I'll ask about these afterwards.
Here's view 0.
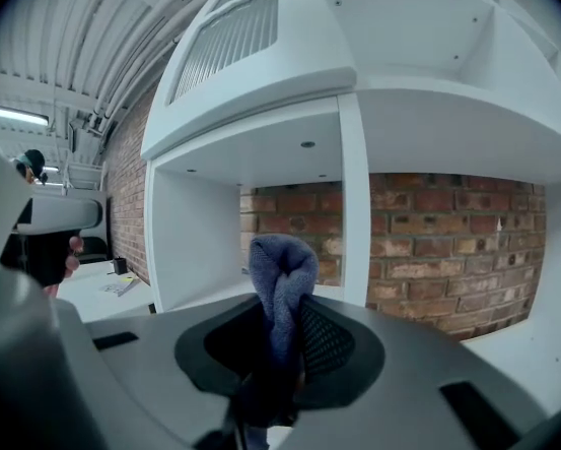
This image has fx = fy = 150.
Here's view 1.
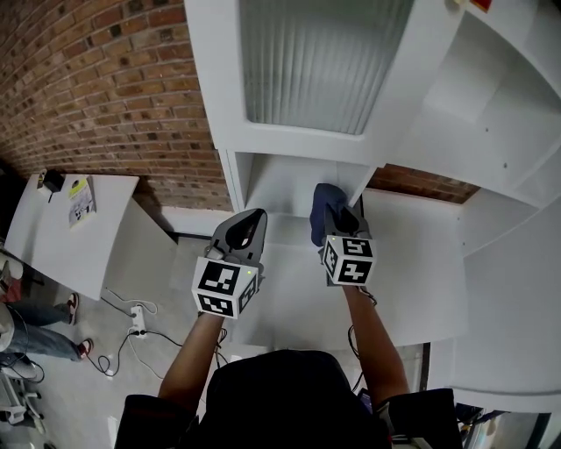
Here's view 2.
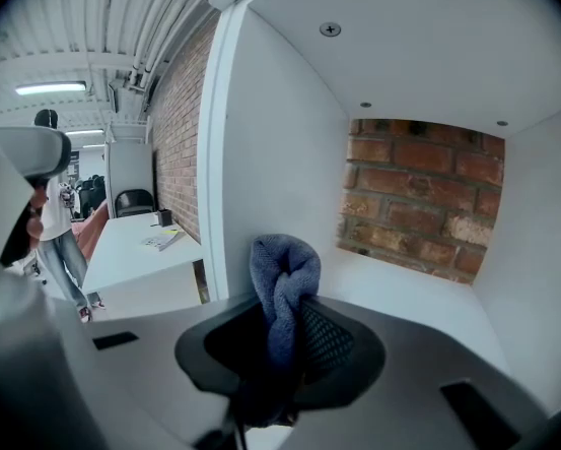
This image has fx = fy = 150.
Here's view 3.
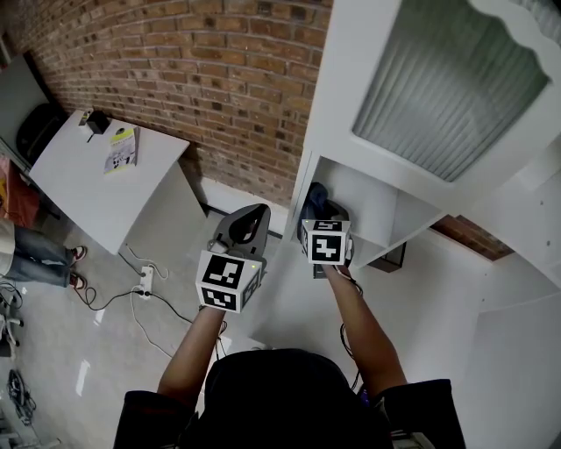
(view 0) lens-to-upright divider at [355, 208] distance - 0.092 m.
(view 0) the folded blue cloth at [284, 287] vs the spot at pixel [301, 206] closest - The folded blue cloth at [284, 287].
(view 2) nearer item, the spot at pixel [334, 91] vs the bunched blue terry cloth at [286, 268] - The bunched blue terry cloth at [286, 268].
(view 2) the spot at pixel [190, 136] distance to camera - 0.771 m.
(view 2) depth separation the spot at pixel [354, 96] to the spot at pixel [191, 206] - 0.755 m.
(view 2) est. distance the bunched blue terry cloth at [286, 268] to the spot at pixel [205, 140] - 0.097 m.
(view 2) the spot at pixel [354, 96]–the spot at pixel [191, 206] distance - 1.000 m.
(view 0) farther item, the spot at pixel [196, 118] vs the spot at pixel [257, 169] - The spot at pixel [257, 169].
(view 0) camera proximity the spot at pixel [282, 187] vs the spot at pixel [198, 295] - The spot at pixel [198, 295].
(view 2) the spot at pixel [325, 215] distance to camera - 0.203 m.
